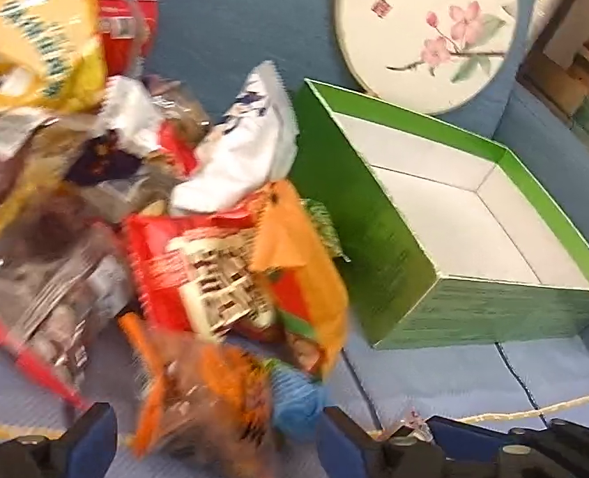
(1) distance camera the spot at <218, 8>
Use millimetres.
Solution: 358
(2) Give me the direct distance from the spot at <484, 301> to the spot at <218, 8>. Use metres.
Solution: 0.275
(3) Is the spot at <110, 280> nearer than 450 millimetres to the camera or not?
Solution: yes
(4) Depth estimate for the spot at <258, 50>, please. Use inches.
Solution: 15.4
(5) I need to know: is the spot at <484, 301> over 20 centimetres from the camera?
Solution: yes
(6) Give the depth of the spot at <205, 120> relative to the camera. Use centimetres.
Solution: 34.1
